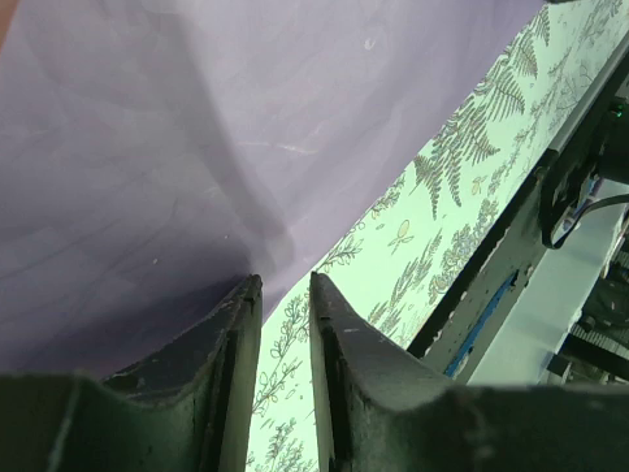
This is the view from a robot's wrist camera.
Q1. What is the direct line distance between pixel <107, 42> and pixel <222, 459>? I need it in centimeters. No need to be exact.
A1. Approximately 7 cm

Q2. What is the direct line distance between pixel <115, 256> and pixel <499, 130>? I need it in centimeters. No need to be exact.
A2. Approximately 22 cm

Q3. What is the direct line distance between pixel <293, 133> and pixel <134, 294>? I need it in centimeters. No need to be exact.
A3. Approximately 6 cm

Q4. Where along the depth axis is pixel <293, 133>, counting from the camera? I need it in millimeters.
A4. Approximately 139 mm

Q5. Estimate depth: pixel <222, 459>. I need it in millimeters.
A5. Approximately 80 mm

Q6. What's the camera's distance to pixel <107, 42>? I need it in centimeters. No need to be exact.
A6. Approximately 9 cm

